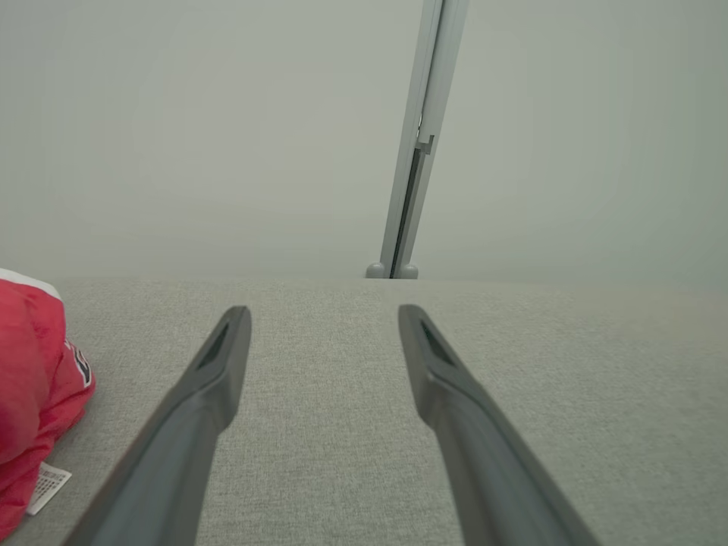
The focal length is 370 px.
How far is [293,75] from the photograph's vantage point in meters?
0.617

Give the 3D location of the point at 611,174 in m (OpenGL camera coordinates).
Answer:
(0.507, 0.201, -0.802)

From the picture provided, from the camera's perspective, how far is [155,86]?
22.93 inches

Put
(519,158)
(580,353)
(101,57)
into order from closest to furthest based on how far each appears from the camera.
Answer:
(580,353)
(101,57)
(519,158)

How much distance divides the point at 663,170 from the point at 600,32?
32.9cm

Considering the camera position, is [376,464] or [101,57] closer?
[376,464]

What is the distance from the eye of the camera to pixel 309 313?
0.364 metres

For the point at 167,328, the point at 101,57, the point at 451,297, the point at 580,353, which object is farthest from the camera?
the point at 101,57

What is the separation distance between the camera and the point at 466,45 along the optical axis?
0.645m

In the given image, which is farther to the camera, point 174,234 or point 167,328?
point 174,234

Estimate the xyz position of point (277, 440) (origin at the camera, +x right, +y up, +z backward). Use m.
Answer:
(-0.054, -0.104, -0.223)

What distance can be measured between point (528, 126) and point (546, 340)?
513 millimetres

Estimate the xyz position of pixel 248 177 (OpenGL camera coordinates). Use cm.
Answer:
(-21.1, 17.4, -67.5)

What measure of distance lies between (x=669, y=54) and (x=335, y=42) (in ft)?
2.002

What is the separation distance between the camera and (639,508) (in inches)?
8.54

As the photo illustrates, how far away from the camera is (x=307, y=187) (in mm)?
706

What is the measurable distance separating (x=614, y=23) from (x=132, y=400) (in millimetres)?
891

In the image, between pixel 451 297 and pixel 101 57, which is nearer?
pixel 451 297

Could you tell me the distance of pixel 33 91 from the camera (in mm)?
545

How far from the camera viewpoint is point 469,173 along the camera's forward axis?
751 mm

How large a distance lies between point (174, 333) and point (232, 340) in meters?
0.258

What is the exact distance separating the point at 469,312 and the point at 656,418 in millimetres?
176

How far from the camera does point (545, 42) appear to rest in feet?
2.174
